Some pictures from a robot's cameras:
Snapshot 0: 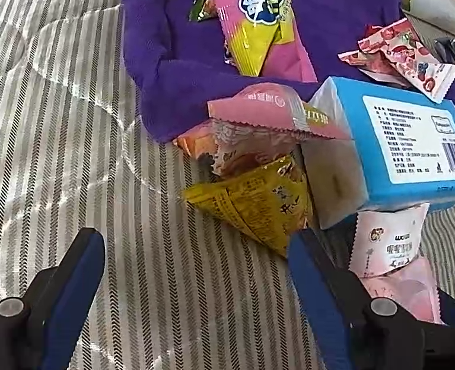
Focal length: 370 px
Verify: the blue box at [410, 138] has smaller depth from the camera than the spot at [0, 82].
no

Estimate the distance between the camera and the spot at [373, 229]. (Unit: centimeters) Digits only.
22.3

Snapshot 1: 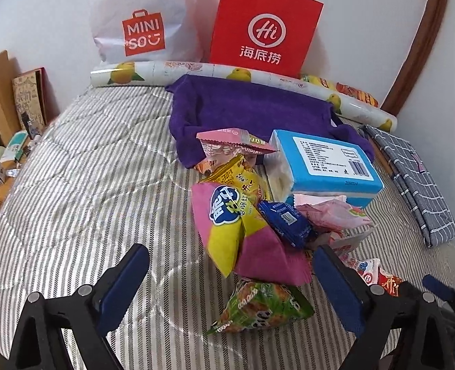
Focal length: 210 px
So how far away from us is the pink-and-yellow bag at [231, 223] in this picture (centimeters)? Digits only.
15.5

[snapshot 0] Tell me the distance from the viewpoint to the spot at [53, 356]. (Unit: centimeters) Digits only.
7.0

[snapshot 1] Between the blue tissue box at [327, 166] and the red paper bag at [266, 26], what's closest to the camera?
blue tissue box

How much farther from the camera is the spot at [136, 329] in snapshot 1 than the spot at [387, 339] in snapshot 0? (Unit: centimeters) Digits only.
6.1

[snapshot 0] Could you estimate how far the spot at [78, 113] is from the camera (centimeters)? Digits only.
21.4

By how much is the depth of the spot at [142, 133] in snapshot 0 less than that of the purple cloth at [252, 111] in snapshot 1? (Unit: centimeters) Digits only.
15.7

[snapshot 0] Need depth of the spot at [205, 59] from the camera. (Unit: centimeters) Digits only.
26.1

